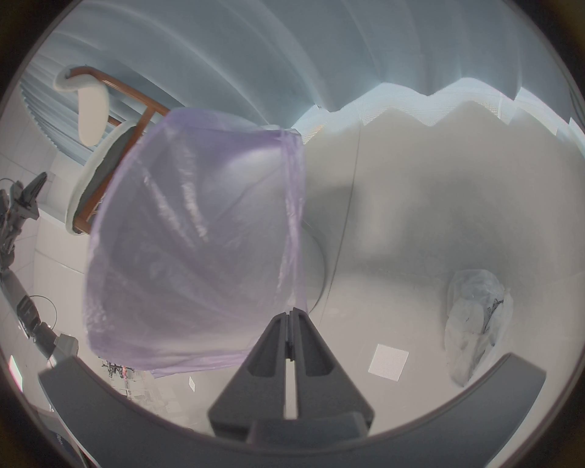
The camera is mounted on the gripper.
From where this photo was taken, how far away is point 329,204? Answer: ~27.6 cm
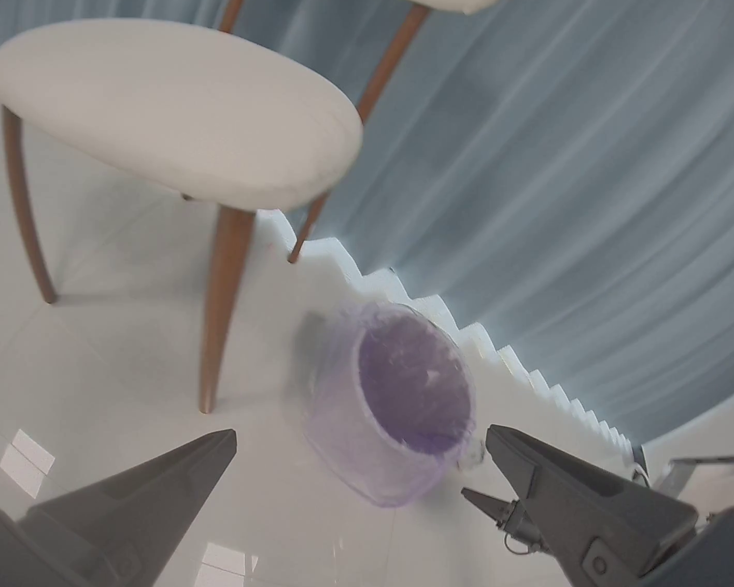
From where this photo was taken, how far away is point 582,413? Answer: ~110.7 cm
